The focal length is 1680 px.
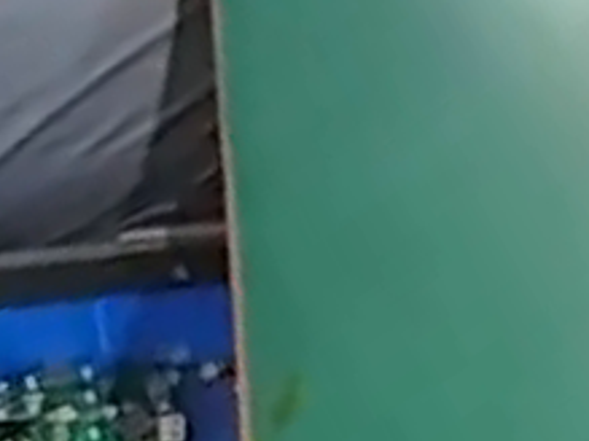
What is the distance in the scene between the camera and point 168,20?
79.9 centimetres

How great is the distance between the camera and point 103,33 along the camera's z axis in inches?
30.65

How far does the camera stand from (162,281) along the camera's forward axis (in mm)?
733

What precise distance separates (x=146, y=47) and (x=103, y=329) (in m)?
0.14

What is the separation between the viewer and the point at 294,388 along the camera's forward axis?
21.49 inches

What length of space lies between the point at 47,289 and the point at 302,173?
0.545 ft

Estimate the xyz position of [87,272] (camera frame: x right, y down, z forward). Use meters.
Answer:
(-0.087, 0.022, 0.728)

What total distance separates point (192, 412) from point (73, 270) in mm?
84

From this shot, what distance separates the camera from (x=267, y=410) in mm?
544

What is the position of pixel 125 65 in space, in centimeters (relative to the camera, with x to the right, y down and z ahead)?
(-7.7, -7.1, 78.5)

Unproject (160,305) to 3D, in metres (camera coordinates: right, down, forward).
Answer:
(-0.057, 0.036, 0.739)

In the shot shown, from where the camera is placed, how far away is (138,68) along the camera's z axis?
789mm

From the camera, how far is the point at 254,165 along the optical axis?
62.1cm

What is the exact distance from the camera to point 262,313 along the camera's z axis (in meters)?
0.57

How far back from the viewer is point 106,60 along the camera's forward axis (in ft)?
2.56
